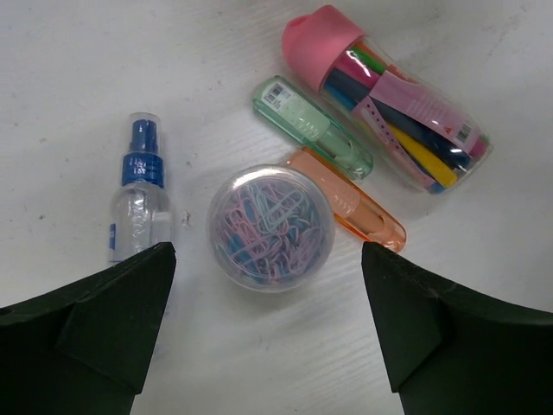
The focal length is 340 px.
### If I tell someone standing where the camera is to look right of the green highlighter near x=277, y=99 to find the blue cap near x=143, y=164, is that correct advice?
no

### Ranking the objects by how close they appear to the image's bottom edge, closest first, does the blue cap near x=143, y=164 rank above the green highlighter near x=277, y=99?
yes

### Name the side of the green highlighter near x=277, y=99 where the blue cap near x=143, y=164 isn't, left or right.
right

